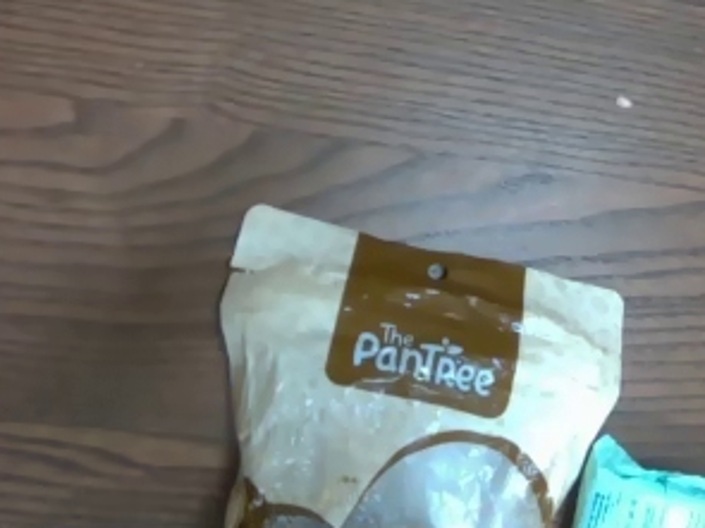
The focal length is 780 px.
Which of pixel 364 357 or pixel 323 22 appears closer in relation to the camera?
pixel 364 357

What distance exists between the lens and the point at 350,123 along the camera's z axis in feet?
1.040

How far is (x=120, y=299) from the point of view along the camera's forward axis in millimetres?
312

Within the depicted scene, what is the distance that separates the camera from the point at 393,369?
28.2cm

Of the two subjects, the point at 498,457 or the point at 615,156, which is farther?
the point at 615,156

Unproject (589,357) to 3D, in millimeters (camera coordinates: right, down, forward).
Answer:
(94, 37, 297)

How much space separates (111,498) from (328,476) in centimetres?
9.1

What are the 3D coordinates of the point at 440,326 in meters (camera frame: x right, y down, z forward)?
(0.034, 0.023, 0.290)

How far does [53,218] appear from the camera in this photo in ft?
1.028

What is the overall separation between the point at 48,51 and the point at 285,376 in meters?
0.154

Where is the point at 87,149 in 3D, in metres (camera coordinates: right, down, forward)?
(-0.099, -0.043, 0.315)

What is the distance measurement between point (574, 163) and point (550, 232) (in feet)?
0.102

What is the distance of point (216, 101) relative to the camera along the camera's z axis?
31.7 centimetres

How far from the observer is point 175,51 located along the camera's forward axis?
12.50 inches

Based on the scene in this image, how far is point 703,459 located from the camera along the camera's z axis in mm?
314

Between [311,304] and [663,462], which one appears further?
[663,462]

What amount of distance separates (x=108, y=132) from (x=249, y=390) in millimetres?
114

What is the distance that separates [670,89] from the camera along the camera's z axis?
32.1 centimetres

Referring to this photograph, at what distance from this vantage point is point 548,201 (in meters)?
0.317

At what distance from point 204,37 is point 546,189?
0.486ft

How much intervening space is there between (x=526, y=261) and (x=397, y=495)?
10.8 cm
